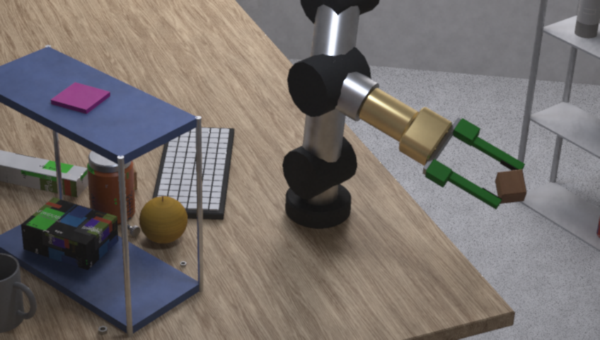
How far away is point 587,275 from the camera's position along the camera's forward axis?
3.37 metres

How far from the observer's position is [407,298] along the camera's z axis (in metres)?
2.01

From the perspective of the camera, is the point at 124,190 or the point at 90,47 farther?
the point at 90,47

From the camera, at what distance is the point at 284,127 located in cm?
247.1

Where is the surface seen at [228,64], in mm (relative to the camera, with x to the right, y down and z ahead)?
(-153, -227, 2695)

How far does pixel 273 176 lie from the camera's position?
7.596ft

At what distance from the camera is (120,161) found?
1.74m

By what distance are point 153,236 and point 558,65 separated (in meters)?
2.52

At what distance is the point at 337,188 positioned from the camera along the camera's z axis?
7.155ft

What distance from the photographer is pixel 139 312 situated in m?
1.94

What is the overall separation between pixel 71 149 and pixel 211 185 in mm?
307

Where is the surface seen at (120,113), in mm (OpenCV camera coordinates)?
(-266, -83, 1850)

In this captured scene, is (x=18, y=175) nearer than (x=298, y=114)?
Yes

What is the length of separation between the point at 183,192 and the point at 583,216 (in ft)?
5.62

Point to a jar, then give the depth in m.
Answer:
(109, 186), 2.117 m

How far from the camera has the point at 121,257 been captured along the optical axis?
206.0cm

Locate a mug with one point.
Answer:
(13, 295)

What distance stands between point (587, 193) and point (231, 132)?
163.5 centimetres

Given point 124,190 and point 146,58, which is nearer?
point 124,190
